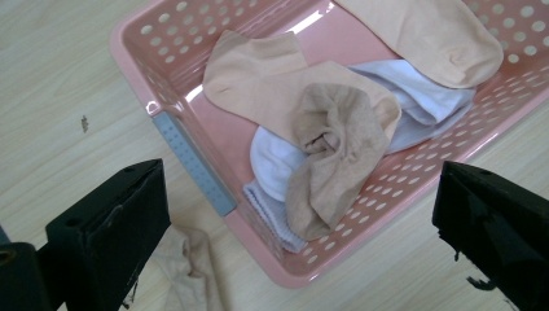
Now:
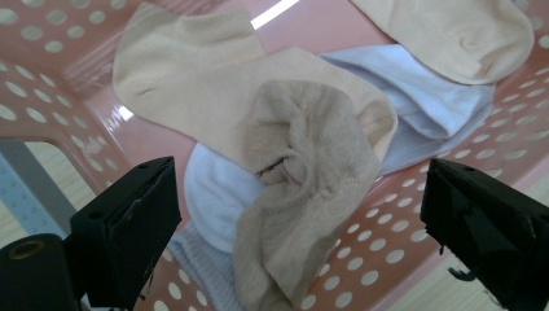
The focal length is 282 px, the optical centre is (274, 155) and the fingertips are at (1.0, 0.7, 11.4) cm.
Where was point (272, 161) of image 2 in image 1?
[315, 136]
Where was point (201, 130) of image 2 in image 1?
[262, 117]
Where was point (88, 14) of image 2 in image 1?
[194, 38]
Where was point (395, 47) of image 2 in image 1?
[401, 61]
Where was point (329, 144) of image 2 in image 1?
[354, 124]
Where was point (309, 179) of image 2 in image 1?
[341, 147]
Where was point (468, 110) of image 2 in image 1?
[451, 105]
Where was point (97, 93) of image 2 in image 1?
[190, 91]
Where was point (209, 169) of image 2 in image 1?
[267, 144]
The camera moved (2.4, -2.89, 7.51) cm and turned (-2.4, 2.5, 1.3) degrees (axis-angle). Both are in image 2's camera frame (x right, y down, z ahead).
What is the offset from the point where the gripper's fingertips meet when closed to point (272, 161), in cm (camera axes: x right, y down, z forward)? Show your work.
Match in image 1: (315, 136)
Lens distortion: small
Without the rotation = (315, 136) rotated by (2.4, -2.5, -1.3) degrees = (302, 123)
Shift in y = 123 − 161 = -38 px
Pixels from centre = 123 − 155 = -32 px
Depth = (focal length × move down − pixels from centre × move ahead) ÷ shift = (282 × (-2.89) − (-32) × 7.51) ÷ (-38) = (-814.98 − (-240.32)) ÷ (-38) = -574.66 ÷ (-38) = 15.1 cm
Right of the camera = (x − centre x) × depth ÷ focal length = (272 − 274) × 15.1 ÷ 282 = -0.1 cm
Down from the camera = (y − centre y) × depth ÷ focal length = (161 − 155) × 15.1 ÷ 282 = 0.3 cm
From the fingertips = (right, down, depth) − fingertips = (-0.1, 0.3, 15.1) − (1.0, 0.7, 11.4) = (-1.1, -0.4, 3.7) cm
If I closed now, would that point be between the fingertips? no
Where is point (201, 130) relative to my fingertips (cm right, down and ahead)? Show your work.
Match in image 1: (262, 117)
Lens distortion: small
Without the rotation = (262, 117) rotated by (2.4, -2.5, -1.3) degrees = (249, 105)
Shift in x = 249 − 201 = 48 px
Pixels from centre = 249 − 274 = -25 px
Depth = (focal length × move right − pixels from centre × move ahead) ÷ shift = (282 × 2.4 − (-25) × 7.51) ÷ 48 = (676.8 − (-187.75)) ÷ 48 = 864.55 ÷ 48 = 18.0 cm
Right of the camera = (x − centre x) × depth ÷ focal length = (201 − 274) × 18.0 ÷ 282 = -4.7 cm
Down from the camera = (y − centre y) × depth ÷ focal length = (130 − 155) × 18.0 ÷ 282 = -1.6 cm
From the fingertips = (right, down, depth) − fingertips = (-4.7, -1.6, 18.0) − (1.0, 0.7, 11.4) = (-5.7, -2.3, 6.6) cm
If I closed now, would that point be between the fingertips? no
